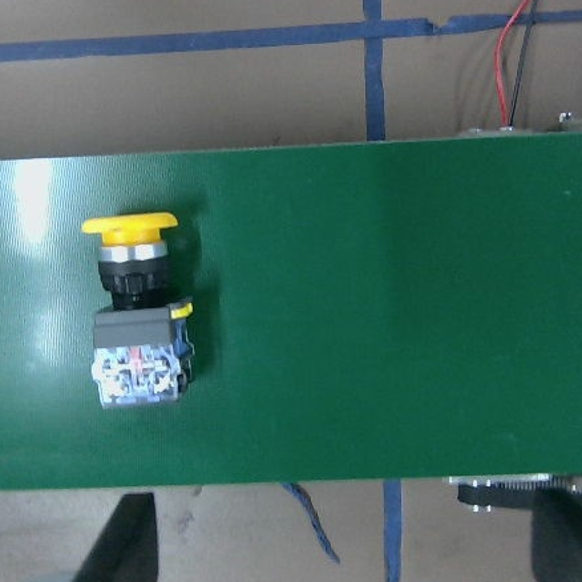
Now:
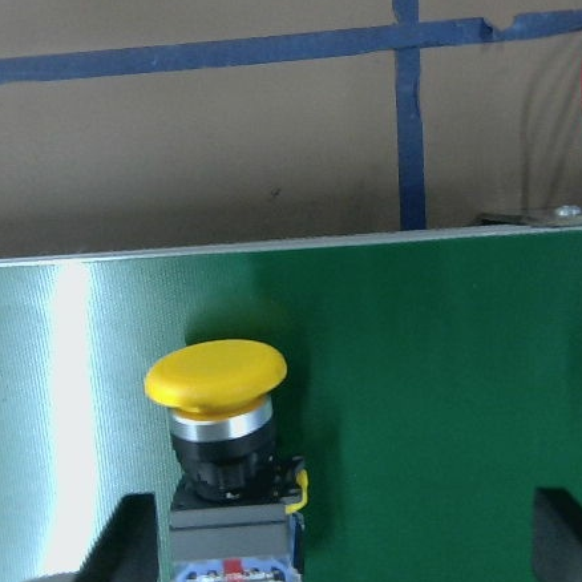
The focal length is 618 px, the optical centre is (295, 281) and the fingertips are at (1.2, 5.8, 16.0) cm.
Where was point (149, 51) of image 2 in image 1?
[188, 36]
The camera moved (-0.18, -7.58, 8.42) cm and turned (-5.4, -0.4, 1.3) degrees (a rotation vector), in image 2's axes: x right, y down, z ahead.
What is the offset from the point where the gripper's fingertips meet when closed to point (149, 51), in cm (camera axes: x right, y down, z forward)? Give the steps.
Same point in image 1: (188, 36)
Lens distortion: small
Without the rotation = (188, 36) rotated by (5.4, 0.4, -1.3) degrees = (181, -31)
Parallax in y = -31 - 51 = -82 px
Pixels from centre = -31 - 281 = -312 px
Depth = (focal length × move down - pixels from centre × move ahead) / parallax = (618 × (-7.58) - (-312) × 8.42) / (-82) = (-4684.44 - (-2627.04)) / (-82) = -2057.4 / (-82) = 25.1 cm
Right of the camera = (x - centre x) × depth / focal length = (149 - 295) × 25.1 / 618 = -5.9 cm
Down from the camera = (y - centre y) × depth / focal length = (51 - 281) × 25.1 / 618 = -9.3 cm
Offset = (right, down, depth) - fingertips = (-5.9, -9.3, 25.1) - (1.2, 5.8, 16.0) = (-7.1, -15.1, 9.1) cm
Would the fingertips close on that exact spot? no
